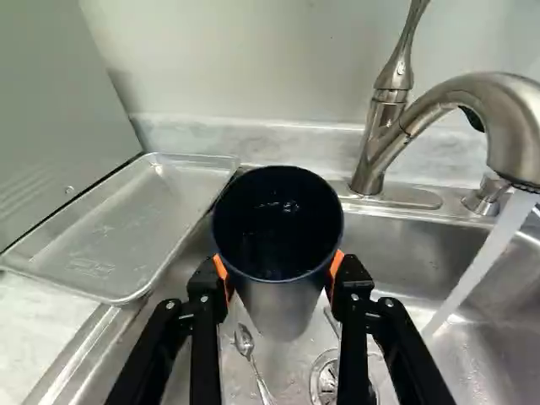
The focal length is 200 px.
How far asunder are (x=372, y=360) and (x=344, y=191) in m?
0.309

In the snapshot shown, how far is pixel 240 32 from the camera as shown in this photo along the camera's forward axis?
33.9cm

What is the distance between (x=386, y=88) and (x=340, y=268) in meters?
0.247

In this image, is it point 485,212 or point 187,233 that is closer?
point 187,233

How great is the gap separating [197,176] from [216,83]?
0.627 ft

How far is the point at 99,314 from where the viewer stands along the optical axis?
0.218 metres

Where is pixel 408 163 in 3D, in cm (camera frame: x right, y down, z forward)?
(26.1, -9.4, 39.6)

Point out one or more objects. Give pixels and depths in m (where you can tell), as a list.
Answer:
- cup (280,311)
- tray (110,227): 0.322 m

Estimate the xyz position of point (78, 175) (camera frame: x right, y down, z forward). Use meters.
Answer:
(-0.333, -0.059, 0.333)

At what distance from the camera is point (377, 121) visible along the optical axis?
27.6 centimetres

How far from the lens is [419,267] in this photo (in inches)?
14.86

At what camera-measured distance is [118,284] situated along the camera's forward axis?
0.238 meters

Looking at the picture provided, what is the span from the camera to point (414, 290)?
40.7 centimetres

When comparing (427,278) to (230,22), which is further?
(427,278)

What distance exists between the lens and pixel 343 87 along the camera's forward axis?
14.25 inches

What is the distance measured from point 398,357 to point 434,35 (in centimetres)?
43.1

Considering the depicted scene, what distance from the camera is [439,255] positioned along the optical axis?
353mm
